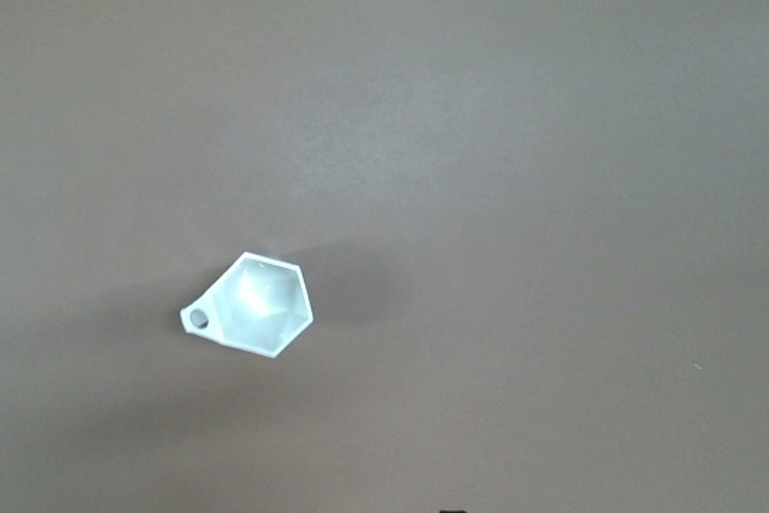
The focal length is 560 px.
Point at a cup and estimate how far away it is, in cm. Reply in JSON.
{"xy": [254, 303], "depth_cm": 51.0}
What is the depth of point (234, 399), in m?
0.563
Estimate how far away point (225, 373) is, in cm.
55.7
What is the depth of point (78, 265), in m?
0.534
